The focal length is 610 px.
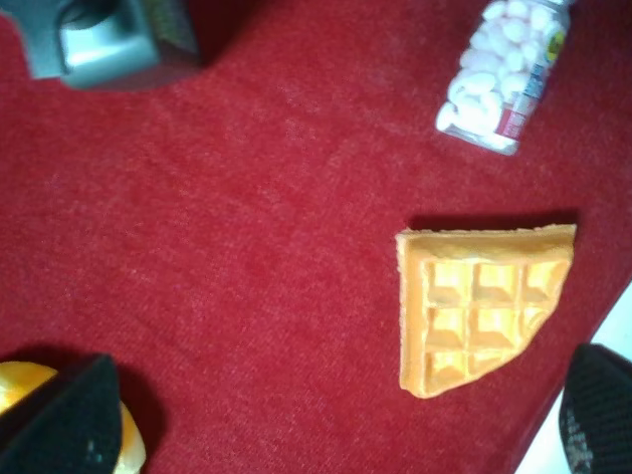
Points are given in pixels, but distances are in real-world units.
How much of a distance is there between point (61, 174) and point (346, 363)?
0.180 meters

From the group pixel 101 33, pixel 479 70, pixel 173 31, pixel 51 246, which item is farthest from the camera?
pixel 51 246

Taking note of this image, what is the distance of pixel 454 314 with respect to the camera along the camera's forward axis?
300mm

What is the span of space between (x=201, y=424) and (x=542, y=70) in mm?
257

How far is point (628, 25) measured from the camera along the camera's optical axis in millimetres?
291

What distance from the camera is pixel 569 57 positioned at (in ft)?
0.969

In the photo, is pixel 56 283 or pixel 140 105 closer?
pixel 140 105

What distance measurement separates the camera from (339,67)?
0.977 ft

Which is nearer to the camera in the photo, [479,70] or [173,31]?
[173,31]

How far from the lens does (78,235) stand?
0.323 meters

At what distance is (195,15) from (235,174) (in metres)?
0.078

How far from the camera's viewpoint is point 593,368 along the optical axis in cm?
10.0

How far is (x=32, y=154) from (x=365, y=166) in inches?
6.62

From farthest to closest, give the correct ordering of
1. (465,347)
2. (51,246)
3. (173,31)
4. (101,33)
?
(51,246), (465,347), (173,31), (101,33)

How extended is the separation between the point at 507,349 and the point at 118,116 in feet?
0.732

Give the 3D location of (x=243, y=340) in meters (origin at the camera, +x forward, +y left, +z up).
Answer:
(0.337, 0.040, -0.057)

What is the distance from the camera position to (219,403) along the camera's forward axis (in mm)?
348

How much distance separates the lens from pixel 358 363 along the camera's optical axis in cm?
34.0

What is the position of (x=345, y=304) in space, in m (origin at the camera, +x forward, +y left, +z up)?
(0.331, -0.016, -0.037)

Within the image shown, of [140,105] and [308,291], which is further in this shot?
[308,291]

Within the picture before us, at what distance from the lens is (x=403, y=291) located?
306 millimetres

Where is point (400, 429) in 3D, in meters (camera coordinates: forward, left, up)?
(0.350, -0.048, -0.109)

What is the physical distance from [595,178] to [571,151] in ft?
0.063
